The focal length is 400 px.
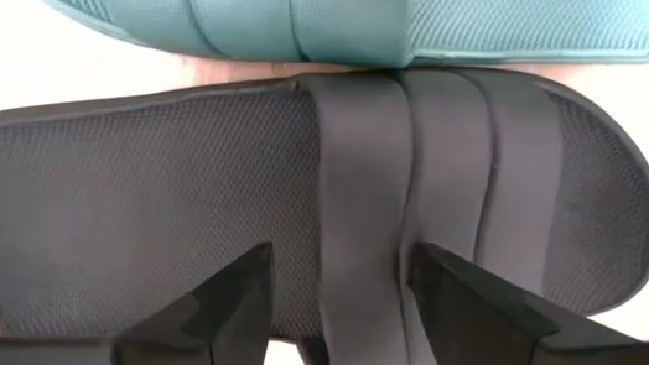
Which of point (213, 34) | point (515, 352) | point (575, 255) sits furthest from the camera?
point (575, 255)

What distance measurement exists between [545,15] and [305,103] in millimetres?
73

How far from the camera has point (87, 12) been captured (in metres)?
0.112

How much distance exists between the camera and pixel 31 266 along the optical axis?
0.119m

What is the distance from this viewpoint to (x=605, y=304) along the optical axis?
147 mm

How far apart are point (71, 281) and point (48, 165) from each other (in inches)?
1.47

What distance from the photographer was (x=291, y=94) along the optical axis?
11.9cm

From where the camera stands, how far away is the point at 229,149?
121 mm

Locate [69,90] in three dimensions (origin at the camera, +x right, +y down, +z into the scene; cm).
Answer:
(-8.9, -3.2, 13.6)

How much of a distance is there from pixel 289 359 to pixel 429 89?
0.125 metres

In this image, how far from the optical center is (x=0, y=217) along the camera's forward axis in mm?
114

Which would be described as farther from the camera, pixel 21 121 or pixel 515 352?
pixel 21 121

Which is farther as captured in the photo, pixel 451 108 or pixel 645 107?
pixel 645 107

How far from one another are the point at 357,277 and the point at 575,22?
9.7cm

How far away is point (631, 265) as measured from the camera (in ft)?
0.470

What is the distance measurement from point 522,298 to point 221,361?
0.173 feet

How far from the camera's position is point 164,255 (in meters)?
0.125

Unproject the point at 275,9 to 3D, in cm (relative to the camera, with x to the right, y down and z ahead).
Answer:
(-1.2, -4.1, 9.6)

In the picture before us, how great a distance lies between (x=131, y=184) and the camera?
0.118 m

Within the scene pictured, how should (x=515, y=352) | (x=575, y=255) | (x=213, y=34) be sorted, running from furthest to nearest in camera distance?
(x=575, y=255)
(x=213, y=34)
(x=515, y=352)

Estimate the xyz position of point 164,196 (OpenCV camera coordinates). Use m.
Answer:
(-0.049, 0.004, 0.121)

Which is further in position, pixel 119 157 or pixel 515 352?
pixel 119 157

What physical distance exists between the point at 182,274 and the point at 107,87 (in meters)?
0.070
